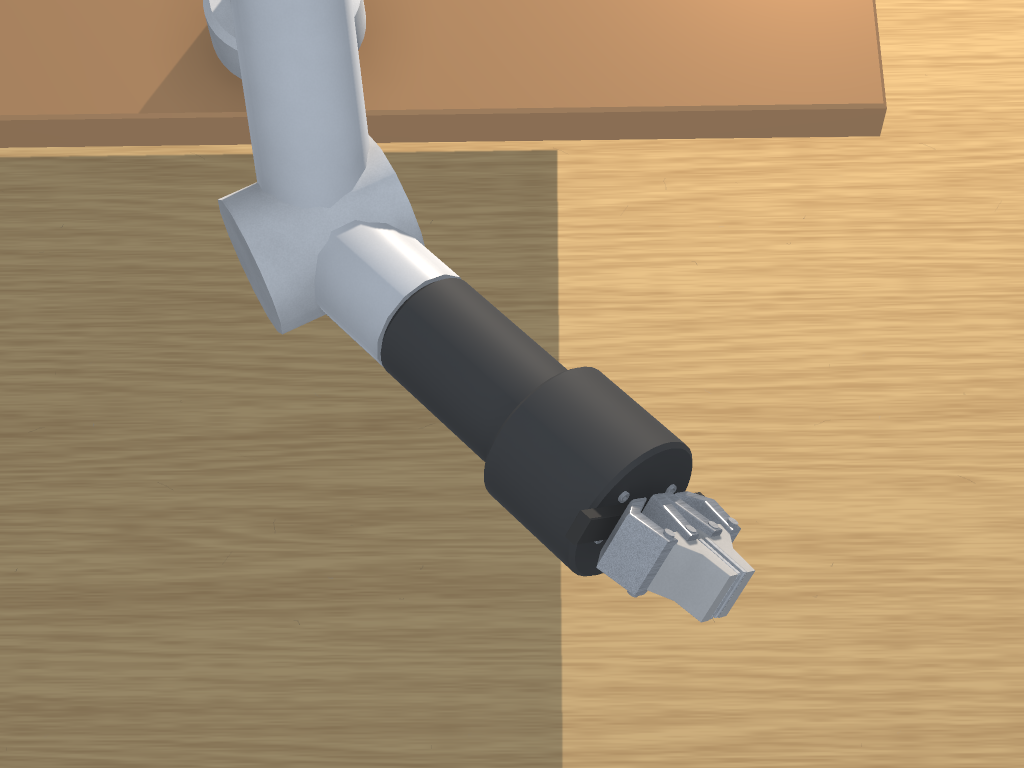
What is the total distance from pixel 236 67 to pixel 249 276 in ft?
0.70

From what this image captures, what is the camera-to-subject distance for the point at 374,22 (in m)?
1.06

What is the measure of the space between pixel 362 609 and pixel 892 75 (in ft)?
2.46

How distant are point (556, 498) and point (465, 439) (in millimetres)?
62

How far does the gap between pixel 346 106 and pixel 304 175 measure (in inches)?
1.35

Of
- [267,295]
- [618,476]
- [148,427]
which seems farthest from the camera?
[148,427]

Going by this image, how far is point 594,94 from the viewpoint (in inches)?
40.76

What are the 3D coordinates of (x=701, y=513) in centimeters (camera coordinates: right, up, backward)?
(7.6, -5.2, -76.0)

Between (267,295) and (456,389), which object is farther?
(267,295)

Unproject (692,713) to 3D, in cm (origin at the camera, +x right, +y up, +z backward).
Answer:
(15.0, -27.4, -158.1)

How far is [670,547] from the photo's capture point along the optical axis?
2.349 ft

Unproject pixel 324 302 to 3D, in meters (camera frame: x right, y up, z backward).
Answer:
(-0.081, 0.035, -0.821)

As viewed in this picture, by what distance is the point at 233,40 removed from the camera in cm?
101.7

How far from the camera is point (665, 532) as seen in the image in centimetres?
71.3

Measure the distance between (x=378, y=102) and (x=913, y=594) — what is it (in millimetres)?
793

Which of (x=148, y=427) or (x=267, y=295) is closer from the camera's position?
(x=267, y=295)

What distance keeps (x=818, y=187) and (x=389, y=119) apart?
86.0 cm

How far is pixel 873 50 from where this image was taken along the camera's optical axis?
1044 mm

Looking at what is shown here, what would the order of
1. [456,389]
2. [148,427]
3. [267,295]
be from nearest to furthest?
1. [456,389]
2. [267,295]
3. [148,427]

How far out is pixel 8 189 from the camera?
72.58 inches

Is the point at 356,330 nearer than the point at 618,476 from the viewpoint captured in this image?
No

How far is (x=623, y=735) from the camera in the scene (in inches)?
61.96

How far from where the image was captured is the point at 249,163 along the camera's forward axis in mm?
1850
